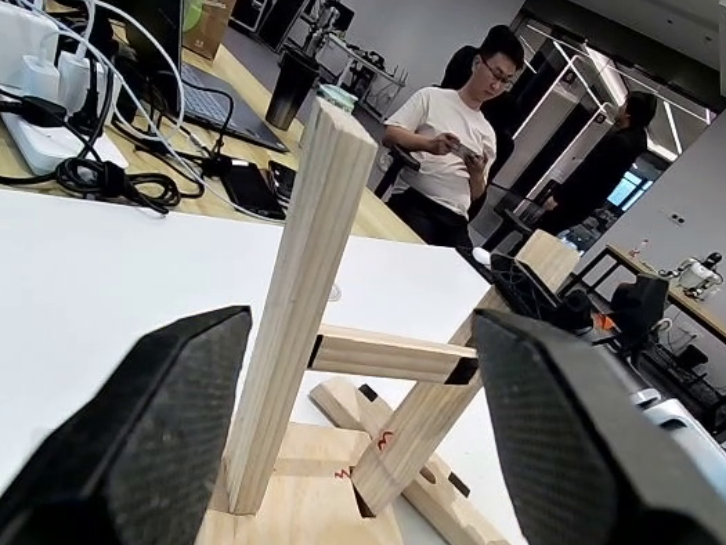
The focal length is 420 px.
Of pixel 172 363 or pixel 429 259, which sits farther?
pixel 429 259

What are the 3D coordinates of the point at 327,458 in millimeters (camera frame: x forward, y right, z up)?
(288, -26, -133)

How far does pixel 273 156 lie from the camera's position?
864 millimetres

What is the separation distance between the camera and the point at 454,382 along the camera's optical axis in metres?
0.229

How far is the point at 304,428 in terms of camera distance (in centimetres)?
30.2

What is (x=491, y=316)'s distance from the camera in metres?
0.092

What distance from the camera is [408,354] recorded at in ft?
0.678

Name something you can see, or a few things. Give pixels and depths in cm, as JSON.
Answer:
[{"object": "upright leg", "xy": [293, 282], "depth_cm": 15.6}]

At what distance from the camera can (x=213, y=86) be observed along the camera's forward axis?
0.992 m

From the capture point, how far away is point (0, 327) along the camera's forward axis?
27.3 centimetres

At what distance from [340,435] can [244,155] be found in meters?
0.613

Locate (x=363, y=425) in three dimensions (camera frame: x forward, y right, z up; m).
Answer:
(0.347, 0.000, -0.131)

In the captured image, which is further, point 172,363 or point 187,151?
point 187,151

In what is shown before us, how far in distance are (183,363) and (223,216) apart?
1.744ft

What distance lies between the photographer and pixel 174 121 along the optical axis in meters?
0.708

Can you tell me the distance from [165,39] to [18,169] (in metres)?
0.420

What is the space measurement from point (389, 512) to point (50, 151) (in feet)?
1.497

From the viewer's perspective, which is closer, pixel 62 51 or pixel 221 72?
pixel 62 51
